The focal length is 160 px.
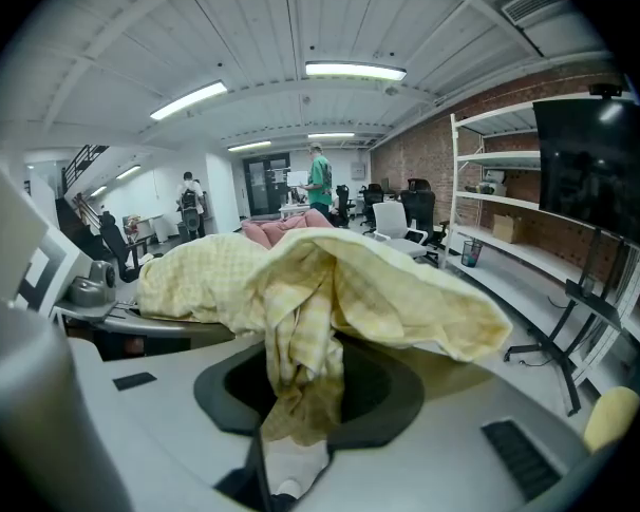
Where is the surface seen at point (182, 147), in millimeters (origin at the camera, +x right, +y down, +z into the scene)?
(-3509, -2787, 2763)

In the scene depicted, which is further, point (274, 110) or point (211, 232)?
point (211, 232)

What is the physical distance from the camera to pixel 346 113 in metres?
2.96

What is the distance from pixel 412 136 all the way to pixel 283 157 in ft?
12.43

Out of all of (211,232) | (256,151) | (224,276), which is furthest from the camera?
(256,151)

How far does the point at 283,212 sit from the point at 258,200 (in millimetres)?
2889

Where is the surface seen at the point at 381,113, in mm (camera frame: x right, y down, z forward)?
(1502, -3320, 2873)

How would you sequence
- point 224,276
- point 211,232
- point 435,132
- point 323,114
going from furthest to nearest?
1. point 211,232
2. point 323,114
3. point 435,132
4. point 224,276

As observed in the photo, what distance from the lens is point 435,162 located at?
238.5 centimetres

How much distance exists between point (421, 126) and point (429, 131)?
0.29 metres

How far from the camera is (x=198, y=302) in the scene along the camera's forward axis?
0.338 feet

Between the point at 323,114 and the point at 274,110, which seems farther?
the point at 323,114

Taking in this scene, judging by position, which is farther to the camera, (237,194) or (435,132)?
(237,194)

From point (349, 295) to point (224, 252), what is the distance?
0.319ft

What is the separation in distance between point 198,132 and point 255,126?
1.43 m

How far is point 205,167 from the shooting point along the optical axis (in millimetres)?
3092

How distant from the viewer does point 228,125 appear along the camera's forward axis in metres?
2.74

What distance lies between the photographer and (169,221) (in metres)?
3.37

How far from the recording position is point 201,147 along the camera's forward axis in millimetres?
2877

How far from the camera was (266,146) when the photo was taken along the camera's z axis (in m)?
4.25

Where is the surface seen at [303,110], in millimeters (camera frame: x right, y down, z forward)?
(-315, -3167, 2721)

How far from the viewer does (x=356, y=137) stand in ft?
13.63

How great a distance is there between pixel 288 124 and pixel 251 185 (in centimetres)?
237.9
